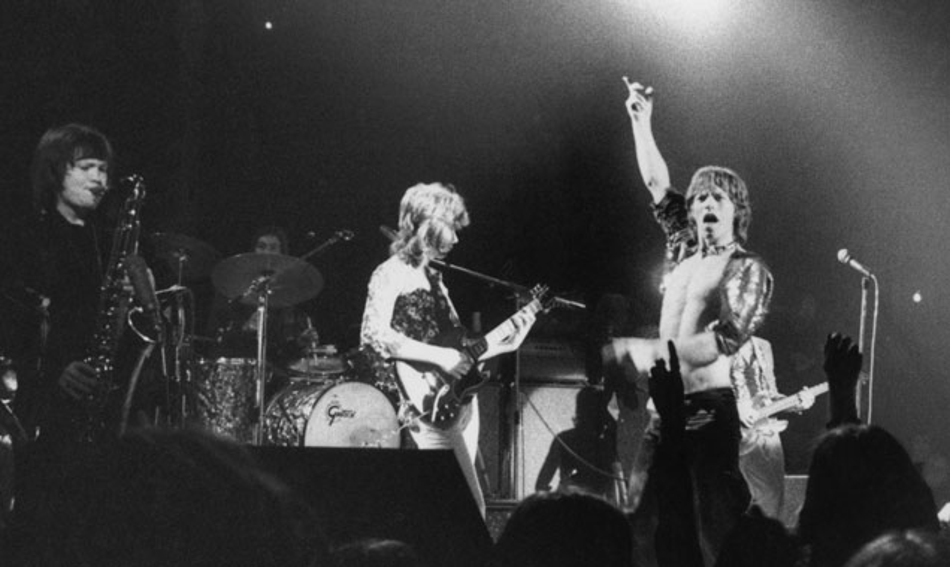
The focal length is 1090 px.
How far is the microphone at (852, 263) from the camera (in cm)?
701.6
